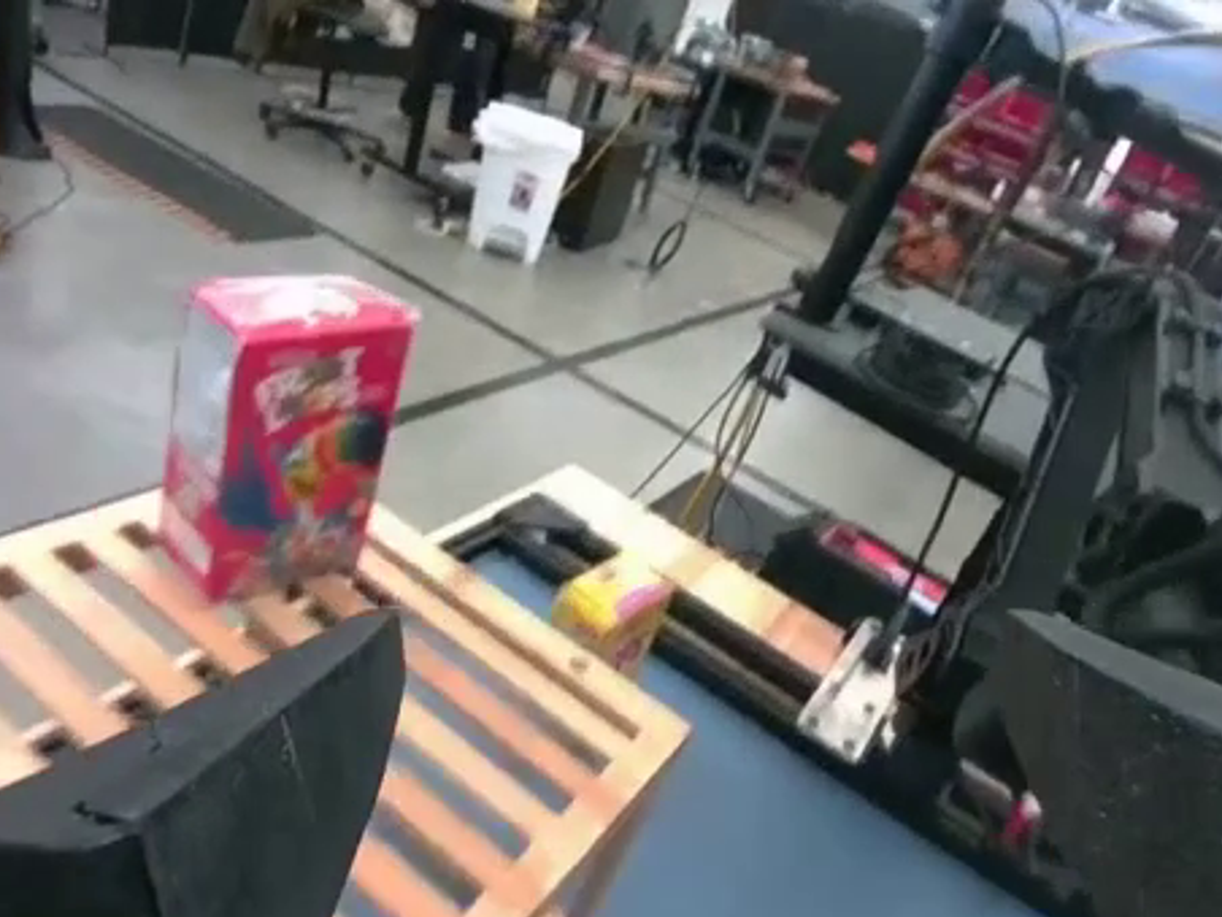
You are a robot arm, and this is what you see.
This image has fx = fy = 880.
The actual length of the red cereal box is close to 0.13 m.
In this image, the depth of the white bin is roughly 3.78 m.
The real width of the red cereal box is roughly 0.08 m.
